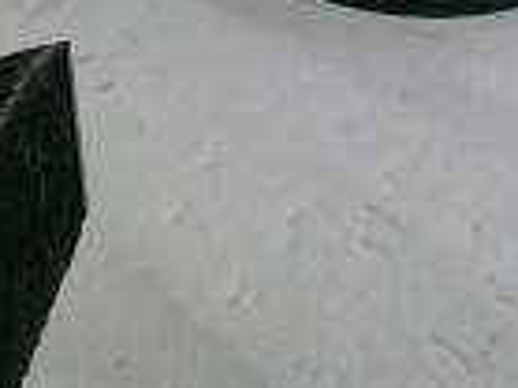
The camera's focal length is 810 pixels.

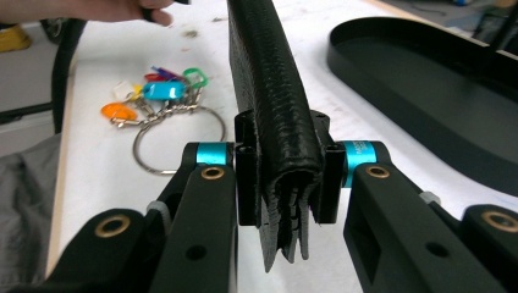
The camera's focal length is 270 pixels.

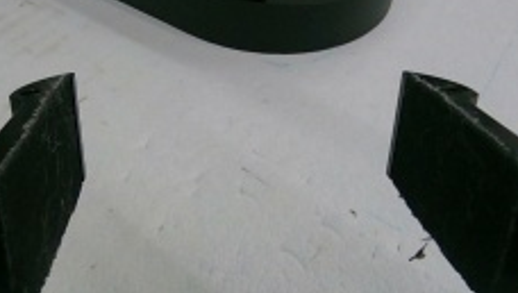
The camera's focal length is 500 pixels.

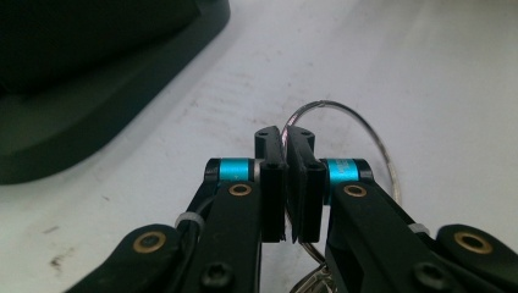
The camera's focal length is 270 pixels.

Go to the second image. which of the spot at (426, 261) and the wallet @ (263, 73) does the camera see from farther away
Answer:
The wallet @ (263, 73).
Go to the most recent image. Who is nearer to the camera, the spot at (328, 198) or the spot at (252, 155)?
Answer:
The spot at (328, 198) is closest.
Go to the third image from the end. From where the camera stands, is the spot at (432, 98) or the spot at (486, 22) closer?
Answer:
The spot at (432, 98).
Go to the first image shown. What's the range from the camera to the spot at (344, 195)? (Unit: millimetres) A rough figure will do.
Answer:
206 mm or so.
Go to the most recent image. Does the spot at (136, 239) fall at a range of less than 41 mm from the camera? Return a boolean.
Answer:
False
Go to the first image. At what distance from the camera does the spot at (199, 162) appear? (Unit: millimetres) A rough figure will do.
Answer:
That's 214 mm.
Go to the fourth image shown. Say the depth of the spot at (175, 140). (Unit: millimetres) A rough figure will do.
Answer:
195 mm, roughly.
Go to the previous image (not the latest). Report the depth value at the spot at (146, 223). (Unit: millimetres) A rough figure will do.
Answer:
183 mm from the camera.
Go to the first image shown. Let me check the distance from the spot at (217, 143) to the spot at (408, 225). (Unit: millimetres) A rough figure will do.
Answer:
They're about 55 mm apart.
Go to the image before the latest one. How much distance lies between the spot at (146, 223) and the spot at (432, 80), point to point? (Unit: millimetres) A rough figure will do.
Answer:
Just about 117 mm.
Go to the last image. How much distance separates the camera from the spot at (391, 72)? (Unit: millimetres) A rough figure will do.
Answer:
The depth is 221 mm.
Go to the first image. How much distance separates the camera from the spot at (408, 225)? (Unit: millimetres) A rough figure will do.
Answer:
Roughly 200 mm.
